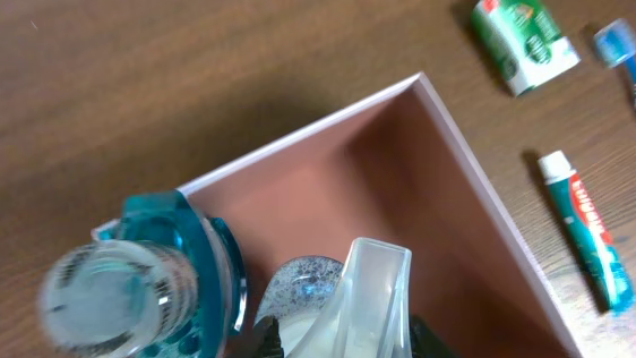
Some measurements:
wondering how long the toothpaste tube at pixel (x=589, y=232) is
about 14.5 cm
need width of the toothpaste tube at pixel (x=589, y=232)
about 2.5 cm
How far back from the lens is the toothpaste tube at pixel (x=589, y=232)?
about 30.1 cm
